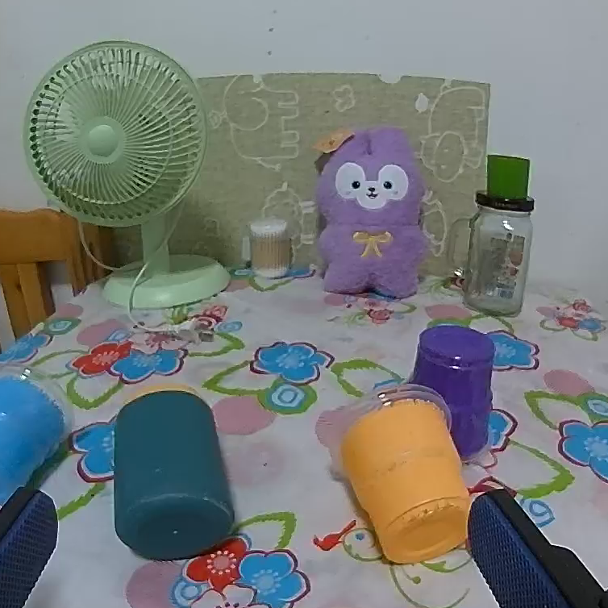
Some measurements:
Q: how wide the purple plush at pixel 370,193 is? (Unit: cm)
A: 12.4
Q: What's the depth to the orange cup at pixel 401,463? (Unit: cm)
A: 24.3
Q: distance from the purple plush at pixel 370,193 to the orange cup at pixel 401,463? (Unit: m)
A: 0.421
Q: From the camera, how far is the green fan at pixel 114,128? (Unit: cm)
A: 47.2
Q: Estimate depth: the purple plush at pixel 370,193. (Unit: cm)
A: 57.7
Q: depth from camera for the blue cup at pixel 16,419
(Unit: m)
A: 0.298
